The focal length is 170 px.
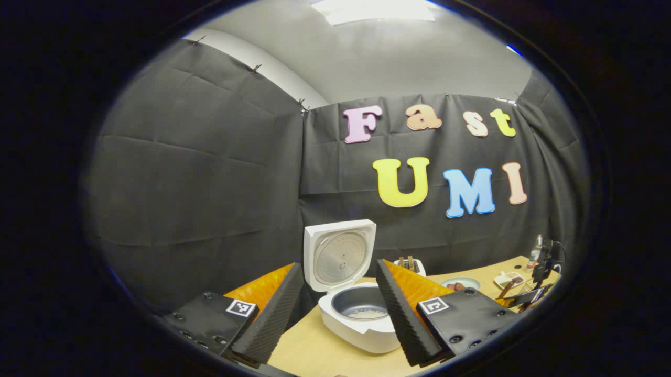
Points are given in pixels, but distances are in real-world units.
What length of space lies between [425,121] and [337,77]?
2168 millimetres

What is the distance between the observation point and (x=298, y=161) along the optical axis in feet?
4.076

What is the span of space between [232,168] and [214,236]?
1.233 ft

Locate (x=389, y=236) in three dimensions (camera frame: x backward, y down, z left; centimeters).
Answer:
(-90.0, 30.1, -30.1)

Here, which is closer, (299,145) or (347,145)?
(347,145)

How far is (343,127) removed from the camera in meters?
1.164

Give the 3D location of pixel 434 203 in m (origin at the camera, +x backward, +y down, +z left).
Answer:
(-0.830, 0.083, -0.549)

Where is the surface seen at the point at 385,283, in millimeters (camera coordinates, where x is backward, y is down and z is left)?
(-108, 82, -38)

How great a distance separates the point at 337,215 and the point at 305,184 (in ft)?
1.143

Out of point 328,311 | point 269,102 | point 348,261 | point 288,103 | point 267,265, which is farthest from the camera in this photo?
point 288,103

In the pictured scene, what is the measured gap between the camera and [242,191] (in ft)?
2.458

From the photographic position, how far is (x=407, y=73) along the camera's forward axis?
5.740ft

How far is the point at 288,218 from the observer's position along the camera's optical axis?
3.464 ft

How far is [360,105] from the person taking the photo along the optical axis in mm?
1155

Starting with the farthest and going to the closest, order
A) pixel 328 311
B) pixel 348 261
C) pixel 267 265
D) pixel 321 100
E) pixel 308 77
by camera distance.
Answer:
pixel 321 100 → pixel 308 77 → pixel 267 265 → pixel 348 261 → pixel 328 311

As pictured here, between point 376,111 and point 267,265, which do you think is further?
point 376,111

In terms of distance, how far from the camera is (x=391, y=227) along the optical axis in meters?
0.905

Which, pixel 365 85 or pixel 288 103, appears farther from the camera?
pixel 365 85

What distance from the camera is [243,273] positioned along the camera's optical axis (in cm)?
64.7

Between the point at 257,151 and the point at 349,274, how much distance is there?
85.1cm

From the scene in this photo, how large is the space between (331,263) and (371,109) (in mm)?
1156

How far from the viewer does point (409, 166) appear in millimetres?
920

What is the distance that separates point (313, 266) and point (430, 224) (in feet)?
2.342
